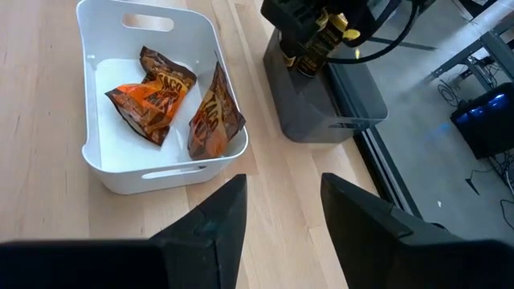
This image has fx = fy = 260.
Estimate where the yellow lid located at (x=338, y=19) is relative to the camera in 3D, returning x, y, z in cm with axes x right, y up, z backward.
(12.1, 18.2, -37.8)
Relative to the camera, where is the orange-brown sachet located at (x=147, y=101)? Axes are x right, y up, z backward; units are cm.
(-12.3, 4.8, -29.3)
